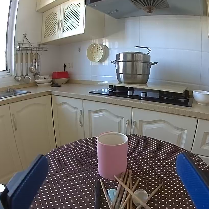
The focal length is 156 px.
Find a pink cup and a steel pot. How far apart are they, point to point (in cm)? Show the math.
Pink cup: pixel (112, 155), depth: about 37.1 cm
Steel pot: pixel (132, 67), depth: about 111.4 cm
Gap in the image plane: about 45.6 cm
Depth gap = 111.4 - 37.1 = 74.3 cm
Straight-line distance = sqrt(gap in the image plane^2 + depth gap^2) = sqrt(45.6^2 + 74.3^2) = 87.2 cm
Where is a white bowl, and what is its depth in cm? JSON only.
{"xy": [203, 96], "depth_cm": 85.5}
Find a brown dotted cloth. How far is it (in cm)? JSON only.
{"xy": [65, 197], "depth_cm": 31.2}
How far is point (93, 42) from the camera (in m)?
1.652
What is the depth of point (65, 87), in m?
1.521
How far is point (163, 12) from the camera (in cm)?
114.6
